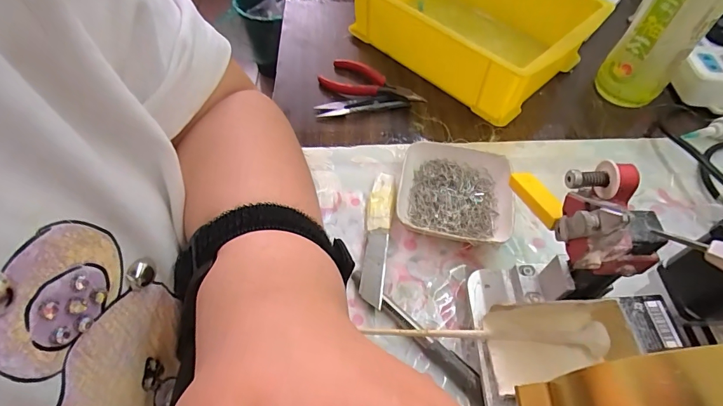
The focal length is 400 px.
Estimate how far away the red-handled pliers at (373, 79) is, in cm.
44.0
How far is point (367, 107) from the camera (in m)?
0.422
